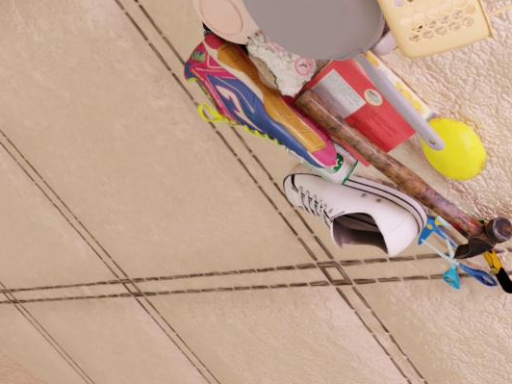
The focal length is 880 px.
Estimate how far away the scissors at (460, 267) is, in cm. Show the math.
Edges: (420, 235), (498, 284)
Real size across the view ≈ 13.5 cm
Size in pixels = √((498 - 420)² + (284 - 235)²) = 92 px
Distance = focal length × real size / size in pixels = 880 × 13.5 / 92 = 129.1 cm
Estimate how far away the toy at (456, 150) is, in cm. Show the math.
Edges: (423, 150), (486, 150)
Real size across the view ≈ 8.1 cm
Size in pixels = 486 - 423 = 63 px
Distance = focal length × real size / size in pixels = 880 × 8.1 / 63 = 113.1 cm
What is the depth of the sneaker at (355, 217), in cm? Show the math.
Edges: (283, 191), (427, 219)
Real size across the view ≈ 21.6 cm
Size in pixels = √((427 - 283)² + (219 - 191)²) = 147 px
Distance = focal length × real size / size in pixels = 880 × 21.6 / 147 = 129.3 cm
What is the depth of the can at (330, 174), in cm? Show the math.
Edges: (299, 157), (343, 184)
Real size across the view ≈ 7.2 cm
Size in pixels = √((343 - 299)² + (184 - 157)²) = 52 px
Distance = focal length × real size / size in pixels = 880 × 7.2 / 52 = 121.8 cm
